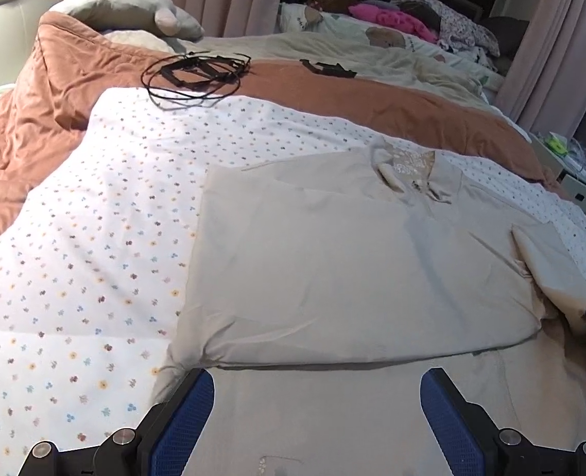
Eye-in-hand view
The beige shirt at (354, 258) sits 35.6 cm from the camera.
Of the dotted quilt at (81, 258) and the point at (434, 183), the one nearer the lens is the dotted quilt at (81, 258).
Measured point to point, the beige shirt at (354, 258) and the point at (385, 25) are 149.9 cm apart.
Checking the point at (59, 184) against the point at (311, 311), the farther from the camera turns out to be the point at (59, 184).
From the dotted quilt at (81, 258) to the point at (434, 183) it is 54.6 cm.
